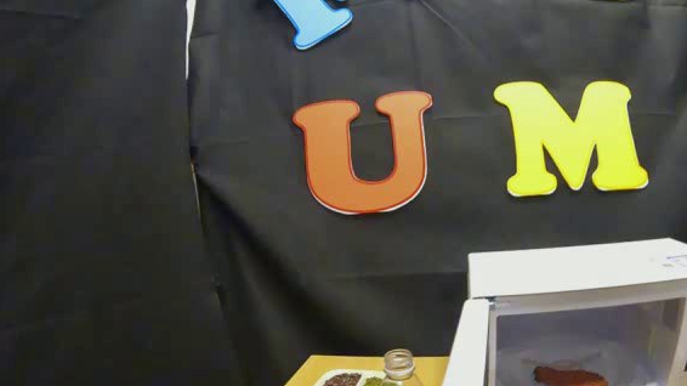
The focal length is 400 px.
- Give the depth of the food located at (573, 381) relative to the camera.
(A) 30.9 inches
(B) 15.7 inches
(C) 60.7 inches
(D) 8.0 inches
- (B)
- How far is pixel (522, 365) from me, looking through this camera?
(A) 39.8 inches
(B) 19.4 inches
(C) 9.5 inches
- (B)
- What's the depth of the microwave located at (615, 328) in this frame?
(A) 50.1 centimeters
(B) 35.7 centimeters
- (A)
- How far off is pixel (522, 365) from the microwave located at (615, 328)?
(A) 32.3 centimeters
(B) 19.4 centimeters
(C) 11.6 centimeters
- (B)
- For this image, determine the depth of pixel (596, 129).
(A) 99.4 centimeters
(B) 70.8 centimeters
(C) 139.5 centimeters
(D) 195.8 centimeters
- (B)
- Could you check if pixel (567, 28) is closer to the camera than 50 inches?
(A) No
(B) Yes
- (B)
